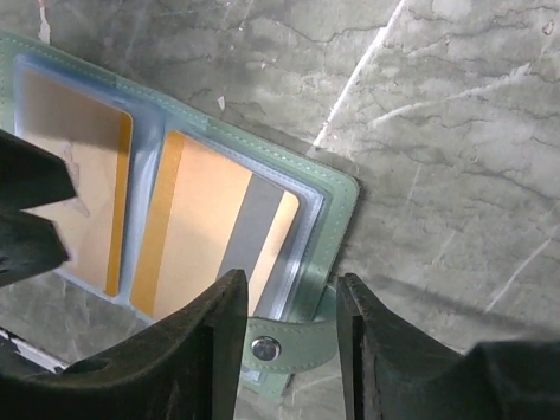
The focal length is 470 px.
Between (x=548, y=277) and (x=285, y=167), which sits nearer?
(x=548, y=277)

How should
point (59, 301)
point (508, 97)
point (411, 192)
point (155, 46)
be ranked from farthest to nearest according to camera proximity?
1. point (59, 301)
2. point (155, 46)
3. point (411, 192)
4. point (508, 97)

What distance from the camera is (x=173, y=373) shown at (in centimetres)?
7.6

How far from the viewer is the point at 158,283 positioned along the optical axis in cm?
19.4

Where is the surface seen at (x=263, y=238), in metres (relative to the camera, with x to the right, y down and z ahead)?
(-0.006, 0.010, 0.165)

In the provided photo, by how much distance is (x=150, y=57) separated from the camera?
173mm

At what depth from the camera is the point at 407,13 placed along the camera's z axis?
0.130m

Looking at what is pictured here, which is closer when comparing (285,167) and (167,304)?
(285,167)

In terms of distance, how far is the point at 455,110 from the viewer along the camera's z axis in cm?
13.2

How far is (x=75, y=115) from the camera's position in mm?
192

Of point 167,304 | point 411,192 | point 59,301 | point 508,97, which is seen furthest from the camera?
point 59,301

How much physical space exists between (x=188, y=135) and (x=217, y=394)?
0.093 m

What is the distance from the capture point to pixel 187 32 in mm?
163

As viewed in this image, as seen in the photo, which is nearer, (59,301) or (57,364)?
(59,301)

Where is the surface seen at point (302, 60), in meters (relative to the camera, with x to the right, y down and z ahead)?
(0.007, -0.047, 0.148)

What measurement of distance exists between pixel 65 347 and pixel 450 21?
0.804ft

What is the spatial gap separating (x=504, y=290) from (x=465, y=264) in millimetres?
14

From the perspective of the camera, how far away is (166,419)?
7.2 cm

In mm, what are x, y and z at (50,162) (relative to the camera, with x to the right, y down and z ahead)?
(-74, -15, 154)

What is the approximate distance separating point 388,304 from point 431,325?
0.053ft

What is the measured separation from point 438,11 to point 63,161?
4.92 inches

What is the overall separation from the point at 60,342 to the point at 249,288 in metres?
0.144

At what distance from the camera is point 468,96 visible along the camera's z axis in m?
0.130
